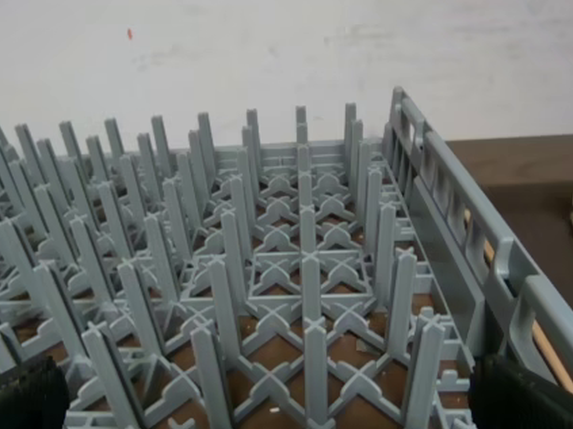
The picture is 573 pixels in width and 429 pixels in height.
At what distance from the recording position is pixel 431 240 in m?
0.357

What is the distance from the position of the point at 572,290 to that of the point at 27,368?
0.374 m

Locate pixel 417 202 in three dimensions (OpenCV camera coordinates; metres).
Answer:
(0.115, -0.011, 0.396)

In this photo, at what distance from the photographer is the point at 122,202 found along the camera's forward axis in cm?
45.5

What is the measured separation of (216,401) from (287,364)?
0.060 m

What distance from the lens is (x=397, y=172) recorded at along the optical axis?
0.474 meters

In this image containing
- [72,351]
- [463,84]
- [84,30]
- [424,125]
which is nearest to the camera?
[72,351]

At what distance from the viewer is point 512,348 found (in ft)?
0.750

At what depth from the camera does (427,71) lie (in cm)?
56.4

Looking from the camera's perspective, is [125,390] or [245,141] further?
[245,141]

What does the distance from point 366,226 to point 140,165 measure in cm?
25.8

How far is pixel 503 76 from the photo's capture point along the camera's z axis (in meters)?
0.569

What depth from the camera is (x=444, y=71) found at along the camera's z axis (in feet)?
1.853

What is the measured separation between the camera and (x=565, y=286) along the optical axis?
1.133 feet

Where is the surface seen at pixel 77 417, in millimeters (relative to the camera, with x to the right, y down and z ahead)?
(-123, 120, 249)

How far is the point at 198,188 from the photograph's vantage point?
17.90 inches

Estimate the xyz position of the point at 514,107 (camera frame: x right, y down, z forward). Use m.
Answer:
(0.295, -0.139, 0.589)

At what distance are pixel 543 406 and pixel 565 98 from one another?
62.9 cm

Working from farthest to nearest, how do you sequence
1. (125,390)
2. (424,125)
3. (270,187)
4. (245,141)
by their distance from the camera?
(270,187), (245,141), (424,125), (125,390)

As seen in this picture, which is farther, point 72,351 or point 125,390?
point 72,351

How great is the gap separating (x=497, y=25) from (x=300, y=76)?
0.790 ft

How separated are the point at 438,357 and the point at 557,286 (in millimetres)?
198

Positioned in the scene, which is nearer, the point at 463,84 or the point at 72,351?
the point at 72,351
